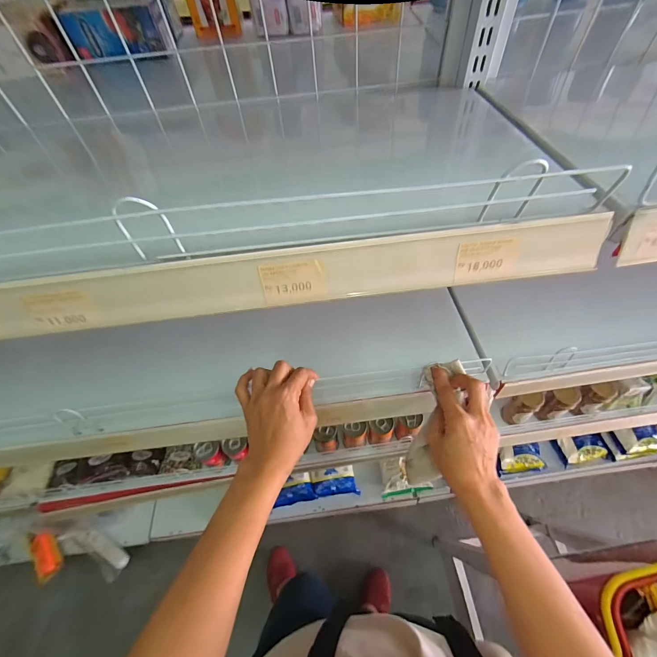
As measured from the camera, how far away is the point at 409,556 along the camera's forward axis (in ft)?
3.837

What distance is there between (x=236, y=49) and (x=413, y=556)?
1.524 meters

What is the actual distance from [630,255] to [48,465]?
1.080m

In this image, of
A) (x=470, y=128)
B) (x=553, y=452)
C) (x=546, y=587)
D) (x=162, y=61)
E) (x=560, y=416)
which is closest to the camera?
(x=546, y=587)

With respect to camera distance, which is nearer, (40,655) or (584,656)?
(584,656)

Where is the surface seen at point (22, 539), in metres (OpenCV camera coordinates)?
(-1.055, 0.732, 1.149)

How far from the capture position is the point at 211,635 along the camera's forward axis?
277 millimetres

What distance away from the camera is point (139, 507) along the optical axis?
1.157 metres

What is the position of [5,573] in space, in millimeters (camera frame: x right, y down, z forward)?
(-1137, 868, 1174)

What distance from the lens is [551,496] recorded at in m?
1.196

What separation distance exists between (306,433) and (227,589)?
0.506ft

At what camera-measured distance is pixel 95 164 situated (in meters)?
0.581

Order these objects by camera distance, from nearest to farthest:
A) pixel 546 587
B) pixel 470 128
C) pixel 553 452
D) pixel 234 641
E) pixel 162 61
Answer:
pixel 546 587 < pixel 470 128 < pixel 162 61 < pixel 234 641 < pixel 553 452

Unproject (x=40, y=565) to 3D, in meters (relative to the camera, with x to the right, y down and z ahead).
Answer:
(-0.942, 0.782, 1.088)

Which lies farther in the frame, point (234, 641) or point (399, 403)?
point (234, 641)

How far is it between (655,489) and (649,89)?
146.7 centimetres

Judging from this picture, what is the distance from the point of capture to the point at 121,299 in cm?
24.3

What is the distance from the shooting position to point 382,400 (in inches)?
18.68

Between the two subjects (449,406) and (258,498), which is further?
(449,406)

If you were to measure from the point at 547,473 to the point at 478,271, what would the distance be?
1.245m

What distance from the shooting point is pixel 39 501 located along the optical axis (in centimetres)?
72.4

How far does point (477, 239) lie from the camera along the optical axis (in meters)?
0.231

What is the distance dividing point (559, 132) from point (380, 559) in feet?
4.449
